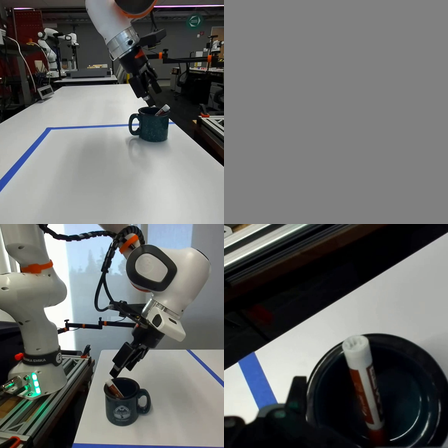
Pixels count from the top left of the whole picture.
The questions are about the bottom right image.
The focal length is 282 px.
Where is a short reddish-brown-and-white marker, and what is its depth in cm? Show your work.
Position in the image: (365, 389)
Endpoints: (355, 393), (377, 388)
Apparent span = √((377 - 355)² + (393 - 388)²) = 23 px
Real span ≈ 1.6 cm
Distance from the camera = focal length × real span / apparent span = 282 × 1.6 / 23 = 19.6 cm
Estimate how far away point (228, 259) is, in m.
0.333
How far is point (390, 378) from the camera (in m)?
0.268
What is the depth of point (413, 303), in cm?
29.2
